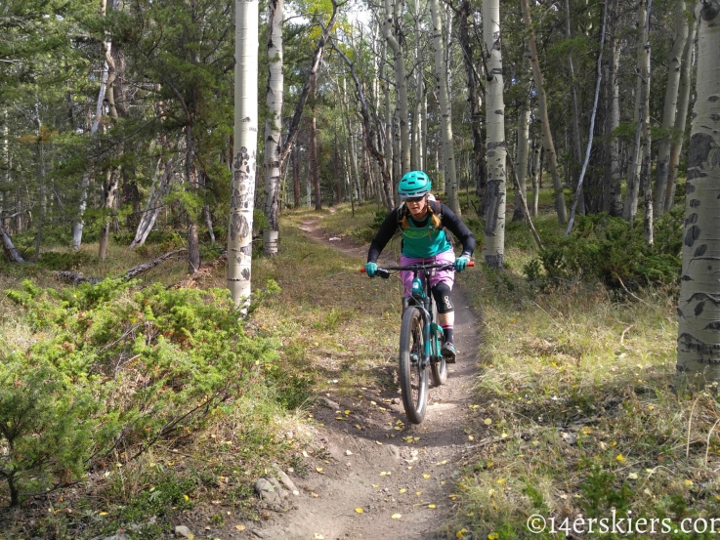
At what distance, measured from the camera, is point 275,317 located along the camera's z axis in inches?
310

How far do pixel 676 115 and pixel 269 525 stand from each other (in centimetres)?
1773

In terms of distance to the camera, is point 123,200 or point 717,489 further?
point 123,200

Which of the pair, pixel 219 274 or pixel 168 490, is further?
pixel 219 274

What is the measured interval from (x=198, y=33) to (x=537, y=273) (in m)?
7.34

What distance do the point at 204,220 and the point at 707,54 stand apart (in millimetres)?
14109

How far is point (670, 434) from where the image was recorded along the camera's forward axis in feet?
11.3

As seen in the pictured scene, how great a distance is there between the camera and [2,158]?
14182mm

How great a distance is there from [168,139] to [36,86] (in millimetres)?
3964

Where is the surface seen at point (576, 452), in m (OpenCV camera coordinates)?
(1.59, 1.34, 3.60)

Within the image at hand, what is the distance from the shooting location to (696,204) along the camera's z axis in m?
3.61

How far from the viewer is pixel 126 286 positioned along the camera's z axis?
547cm

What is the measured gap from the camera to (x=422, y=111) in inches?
1182

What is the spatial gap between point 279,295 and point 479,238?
7.01 metres

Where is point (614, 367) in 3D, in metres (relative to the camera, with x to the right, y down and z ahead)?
(2.46, 0.95, 4.77)

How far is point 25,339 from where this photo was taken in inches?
204

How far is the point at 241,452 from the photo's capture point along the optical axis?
12.5 feet

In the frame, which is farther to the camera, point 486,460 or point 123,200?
point 123,200

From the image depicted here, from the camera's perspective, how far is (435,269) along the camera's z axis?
5133mm

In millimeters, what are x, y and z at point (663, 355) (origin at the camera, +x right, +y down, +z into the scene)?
(2995, 847, 4833)

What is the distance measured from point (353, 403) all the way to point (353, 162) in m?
32.5

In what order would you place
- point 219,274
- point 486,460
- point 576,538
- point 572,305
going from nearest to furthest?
point 576,538 → point 486,460 → point 572,305 → point 219,274

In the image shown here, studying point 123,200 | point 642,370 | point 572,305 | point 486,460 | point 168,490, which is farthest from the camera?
point 123,200
